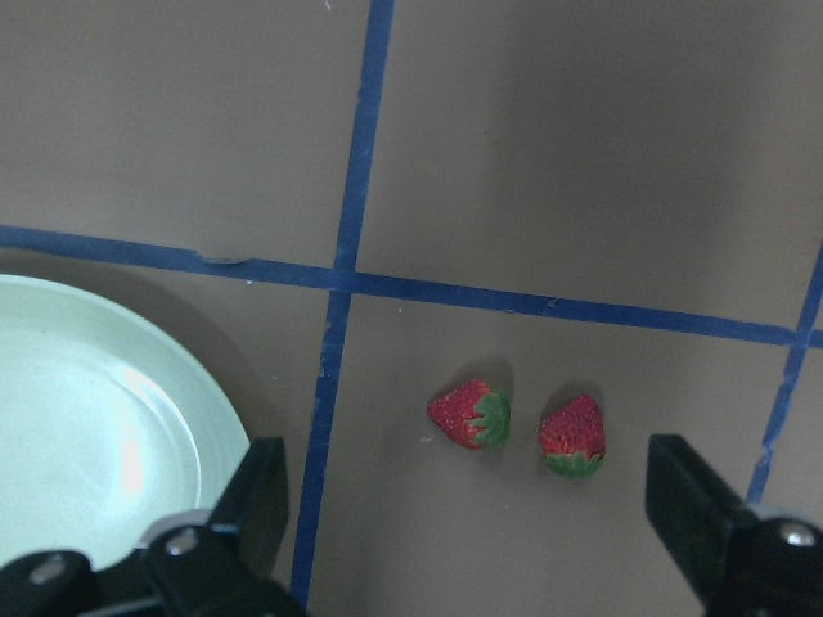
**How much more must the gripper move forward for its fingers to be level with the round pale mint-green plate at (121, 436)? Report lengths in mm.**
about 96 mm

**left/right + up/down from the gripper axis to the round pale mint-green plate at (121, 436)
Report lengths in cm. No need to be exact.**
left: 15 cm, then down: 4 cm

